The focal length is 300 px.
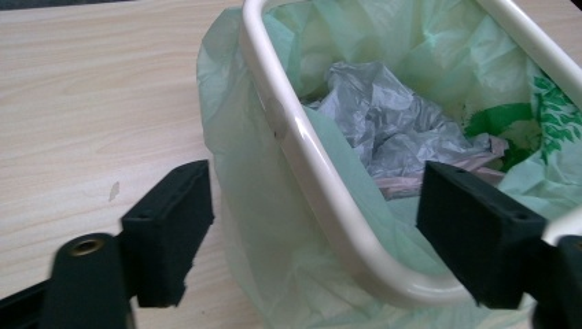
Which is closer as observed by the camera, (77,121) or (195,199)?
(195,199)

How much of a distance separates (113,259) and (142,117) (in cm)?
23.5

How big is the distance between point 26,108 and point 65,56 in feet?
0.20

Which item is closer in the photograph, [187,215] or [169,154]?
[187,215]

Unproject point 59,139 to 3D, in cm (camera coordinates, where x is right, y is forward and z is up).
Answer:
(-19.0, 24.2, 2.1)

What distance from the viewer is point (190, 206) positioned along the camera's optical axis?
0.262ft

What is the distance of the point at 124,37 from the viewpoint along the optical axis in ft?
0.98

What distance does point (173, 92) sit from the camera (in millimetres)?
281

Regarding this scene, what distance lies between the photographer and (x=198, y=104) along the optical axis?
11.01 inches

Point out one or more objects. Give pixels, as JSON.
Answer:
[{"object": "bin", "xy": [330, 199]}]

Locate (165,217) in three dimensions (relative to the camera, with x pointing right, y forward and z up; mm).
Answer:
(-28, 66, -12)

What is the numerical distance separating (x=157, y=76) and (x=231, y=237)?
6.83 inches

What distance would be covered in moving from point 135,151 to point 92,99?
0.07m

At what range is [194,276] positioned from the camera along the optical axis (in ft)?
0.71

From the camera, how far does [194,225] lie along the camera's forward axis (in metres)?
0.08

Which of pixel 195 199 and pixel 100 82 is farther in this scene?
pixel 100 82

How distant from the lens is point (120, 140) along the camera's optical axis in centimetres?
25.1

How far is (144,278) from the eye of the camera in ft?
0.22
